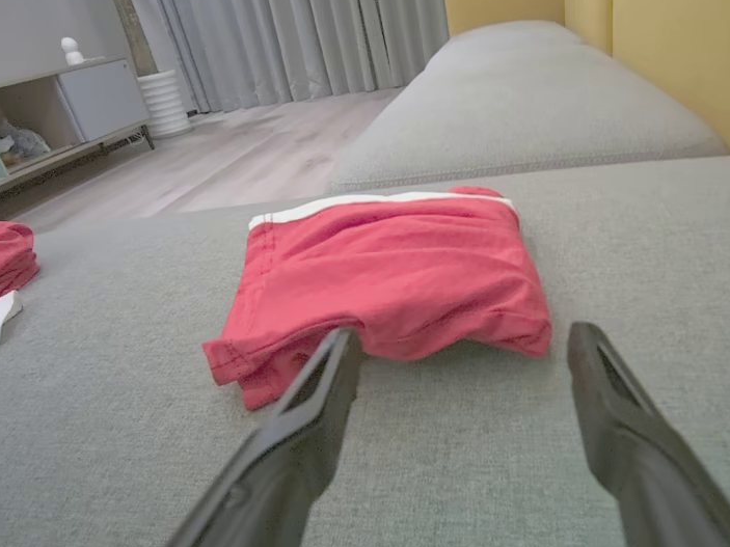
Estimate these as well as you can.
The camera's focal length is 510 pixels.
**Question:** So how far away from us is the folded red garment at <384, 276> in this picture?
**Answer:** Close to 24.1cm.

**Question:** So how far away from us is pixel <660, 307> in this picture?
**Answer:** Close to 23.6cm.

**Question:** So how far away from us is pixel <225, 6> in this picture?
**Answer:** Close to 389.1cm.

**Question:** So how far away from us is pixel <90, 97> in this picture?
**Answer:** Close to 284.4cm.

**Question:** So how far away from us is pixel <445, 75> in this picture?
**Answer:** Close to 118.6cm.

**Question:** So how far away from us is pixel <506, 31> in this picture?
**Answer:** Close to 205.4cm.

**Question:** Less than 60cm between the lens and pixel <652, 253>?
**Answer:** Yes.

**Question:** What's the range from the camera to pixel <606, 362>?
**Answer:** It's 9.0cm away.

